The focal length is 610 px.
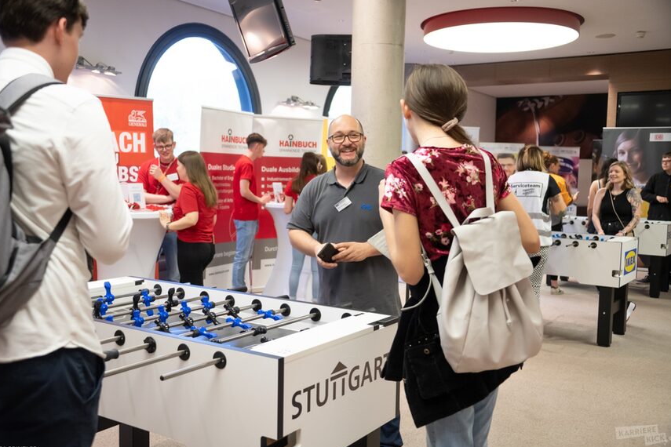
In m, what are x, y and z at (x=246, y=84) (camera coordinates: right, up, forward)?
(-1.32, 2.05, 8.91)

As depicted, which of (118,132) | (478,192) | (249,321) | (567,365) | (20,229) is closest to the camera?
(20,229)

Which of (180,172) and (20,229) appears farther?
(180,172)

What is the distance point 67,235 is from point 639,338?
538 centimetres

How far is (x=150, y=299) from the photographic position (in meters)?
2.40

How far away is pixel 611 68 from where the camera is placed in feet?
34.6

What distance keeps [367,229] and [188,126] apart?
701 cm

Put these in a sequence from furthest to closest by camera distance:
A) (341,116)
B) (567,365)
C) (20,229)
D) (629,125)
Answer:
(629,125)
(567,365)
(341,116)
(20,229)

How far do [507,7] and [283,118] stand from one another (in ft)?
10.4

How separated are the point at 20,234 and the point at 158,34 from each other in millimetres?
6912

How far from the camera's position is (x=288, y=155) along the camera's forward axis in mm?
7383

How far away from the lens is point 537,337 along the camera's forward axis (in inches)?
62.6

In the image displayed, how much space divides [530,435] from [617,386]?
1.21 m

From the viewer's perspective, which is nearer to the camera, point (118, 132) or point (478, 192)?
point (478, 192)

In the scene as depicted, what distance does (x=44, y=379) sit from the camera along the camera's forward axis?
1.16m

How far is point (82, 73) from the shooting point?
6.56 metres

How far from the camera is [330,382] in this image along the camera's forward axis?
1815 mm

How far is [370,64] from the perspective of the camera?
14.3 feet

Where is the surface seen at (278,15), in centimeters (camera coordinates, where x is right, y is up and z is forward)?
(-49, 180, 523)

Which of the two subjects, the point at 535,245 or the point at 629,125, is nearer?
the point at 535,245

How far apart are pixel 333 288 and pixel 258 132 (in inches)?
184

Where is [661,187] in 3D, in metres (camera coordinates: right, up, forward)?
(4.31, 0.48, 8.00)

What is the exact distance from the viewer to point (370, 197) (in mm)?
2764
